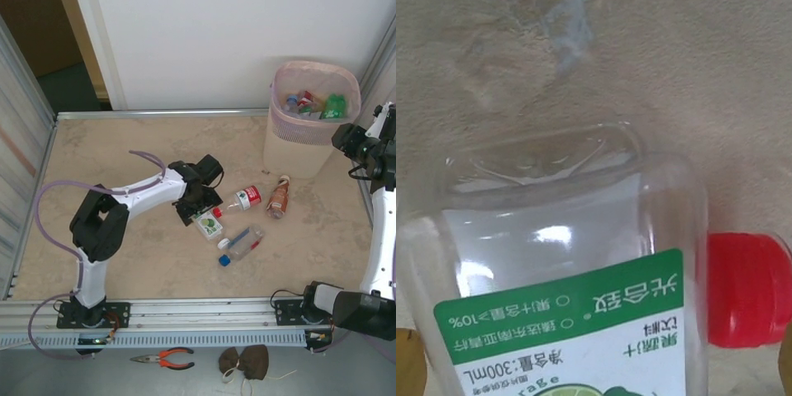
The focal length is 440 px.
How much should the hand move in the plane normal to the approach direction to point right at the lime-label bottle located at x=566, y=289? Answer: Left: 0.7 centimetres / up: 1.4 centimetres
